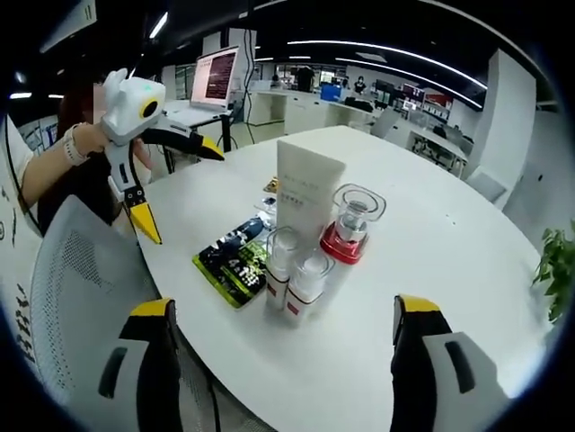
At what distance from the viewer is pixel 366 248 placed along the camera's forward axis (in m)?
0.313

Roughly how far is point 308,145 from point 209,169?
388 millimetres

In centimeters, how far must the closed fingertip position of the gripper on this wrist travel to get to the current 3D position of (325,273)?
2.5

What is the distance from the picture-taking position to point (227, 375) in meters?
0.151

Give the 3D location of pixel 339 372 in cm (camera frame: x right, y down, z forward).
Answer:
(6.3, 18.0, 16.0)

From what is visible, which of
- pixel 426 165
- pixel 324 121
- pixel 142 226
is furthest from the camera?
pixel 324 121

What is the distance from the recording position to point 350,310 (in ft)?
0.741

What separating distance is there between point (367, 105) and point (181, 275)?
8.679 ft

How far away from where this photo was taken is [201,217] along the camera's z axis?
0.349 meters

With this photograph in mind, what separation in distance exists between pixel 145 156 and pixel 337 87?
9.260 feet

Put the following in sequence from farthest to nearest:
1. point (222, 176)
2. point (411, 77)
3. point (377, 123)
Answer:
1. point (411, 77)
2. point (377, 123)
3. point (222, 176)

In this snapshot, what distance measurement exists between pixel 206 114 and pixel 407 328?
2.256 feet

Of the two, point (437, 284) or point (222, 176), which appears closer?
point (437, 284)

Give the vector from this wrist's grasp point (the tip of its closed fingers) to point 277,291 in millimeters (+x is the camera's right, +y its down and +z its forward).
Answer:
(-19, 21, 57)

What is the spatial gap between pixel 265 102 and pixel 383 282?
3.562 m

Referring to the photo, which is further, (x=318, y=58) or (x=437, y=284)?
(x=318, y=58)

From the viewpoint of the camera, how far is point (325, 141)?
75.2cm

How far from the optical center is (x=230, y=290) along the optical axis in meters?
0.238

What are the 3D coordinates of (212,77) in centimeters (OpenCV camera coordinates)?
(-26.5, -50.8, 52.3)

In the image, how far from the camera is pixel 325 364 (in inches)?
6.67

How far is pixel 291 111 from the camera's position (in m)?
2.626

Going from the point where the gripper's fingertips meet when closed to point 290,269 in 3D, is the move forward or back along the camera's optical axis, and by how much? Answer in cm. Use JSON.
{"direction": "forward", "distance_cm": 2.8}

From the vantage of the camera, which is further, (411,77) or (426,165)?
(411,77)

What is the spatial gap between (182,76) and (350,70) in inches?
186.27

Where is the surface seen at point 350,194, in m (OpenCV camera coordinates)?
(0.049, -0.016, 0.135)

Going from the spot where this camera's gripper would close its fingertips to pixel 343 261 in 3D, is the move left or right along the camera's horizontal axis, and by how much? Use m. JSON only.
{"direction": "right", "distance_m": 0.036}

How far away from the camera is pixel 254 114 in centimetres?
309.1
